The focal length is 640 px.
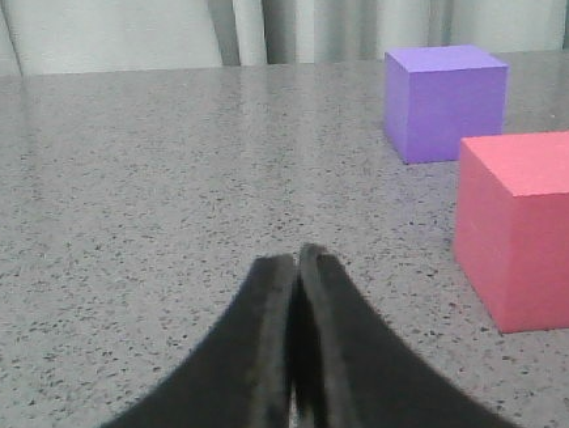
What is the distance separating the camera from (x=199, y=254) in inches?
12.35

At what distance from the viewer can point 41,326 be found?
27.0 cm

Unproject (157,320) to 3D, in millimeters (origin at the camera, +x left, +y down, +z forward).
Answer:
(52, 43, 270)

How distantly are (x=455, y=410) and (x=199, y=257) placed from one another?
24.9 cm

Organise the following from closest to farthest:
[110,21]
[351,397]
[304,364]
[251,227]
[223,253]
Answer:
[351,397], [304,364], [223,253], [251,227], [110,21]

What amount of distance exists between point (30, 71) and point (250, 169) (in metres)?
0.35

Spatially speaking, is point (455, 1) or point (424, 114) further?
point (455, 1)

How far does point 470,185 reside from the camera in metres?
0.27

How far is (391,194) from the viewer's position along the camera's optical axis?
1.195 feet

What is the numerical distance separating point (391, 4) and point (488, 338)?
1.514ft

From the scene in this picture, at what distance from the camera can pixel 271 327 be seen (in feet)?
0.30

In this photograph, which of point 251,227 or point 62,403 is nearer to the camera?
point 62,403

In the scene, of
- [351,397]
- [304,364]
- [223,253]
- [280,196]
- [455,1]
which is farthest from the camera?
[455,1]

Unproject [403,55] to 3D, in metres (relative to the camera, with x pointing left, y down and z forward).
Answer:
(-0.078, -0.103, 0.410)

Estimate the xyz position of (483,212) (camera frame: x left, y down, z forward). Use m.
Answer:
(-0.080, -0.001, 0.258)

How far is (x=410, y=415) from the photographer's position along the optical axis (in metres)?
0.07

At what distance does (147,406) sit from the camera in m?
0.07

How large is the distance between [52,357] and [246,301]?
0.18 metres

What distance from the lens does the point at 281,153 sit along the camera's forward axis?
425 millimetres

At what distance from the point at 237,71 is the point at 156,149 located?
0.21m

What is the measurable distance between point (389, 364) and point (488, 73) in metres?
0.33

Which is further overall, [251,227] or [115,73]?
[115,73]

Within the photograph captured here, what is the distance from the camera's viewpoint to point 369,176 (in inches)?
15.24
